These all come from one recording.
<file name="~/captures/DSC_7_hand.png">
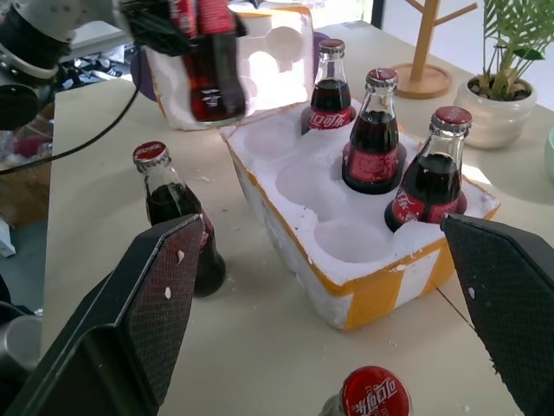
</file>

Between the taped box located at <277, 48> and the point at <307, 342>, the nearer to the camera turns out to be the point at <307, 342>.
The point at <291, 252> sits 13.2 inches from the camera.
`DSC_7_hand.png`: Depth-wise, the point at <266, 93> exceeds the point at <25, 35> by 9.7 inches.
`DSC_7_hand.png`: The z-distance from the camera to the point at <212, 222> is 17.4 inches.
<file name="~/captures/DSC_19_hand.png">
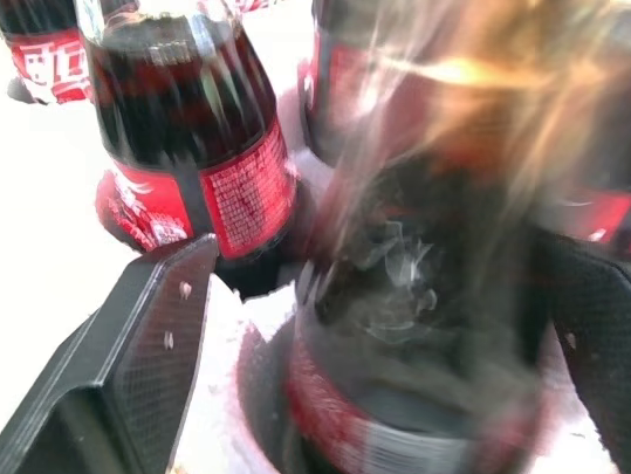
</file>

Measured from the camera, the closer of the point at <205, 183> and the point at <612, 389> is the point at <612, 389>.
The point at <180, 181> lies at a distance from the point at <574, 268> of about 4.1 inches.
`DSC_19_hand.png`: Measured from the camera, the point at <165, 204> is 5.6 inches away.
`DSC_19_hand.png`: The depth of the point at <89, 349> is 2.4 inches.
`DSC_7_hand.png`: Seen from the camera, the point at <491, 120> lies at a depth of 18.8 inches.
